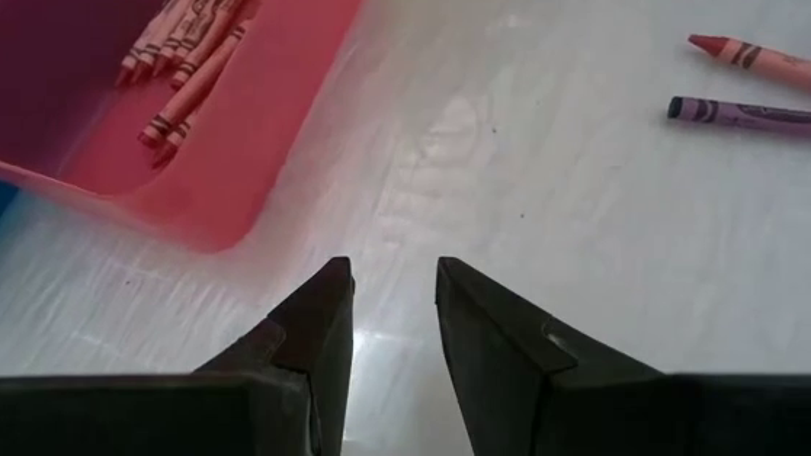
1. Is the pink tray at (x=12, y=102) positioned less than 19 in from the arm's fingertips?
yes
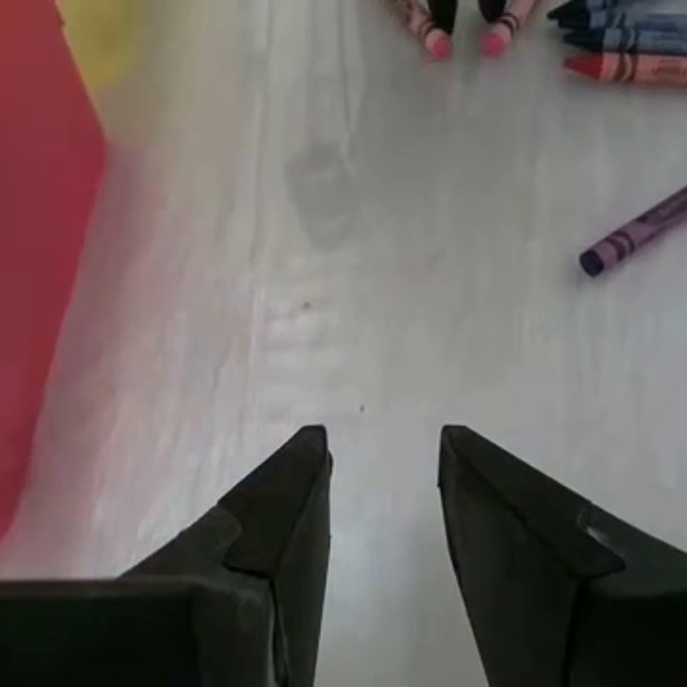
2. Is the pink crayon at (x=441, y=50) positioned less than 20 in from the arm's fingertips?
yes
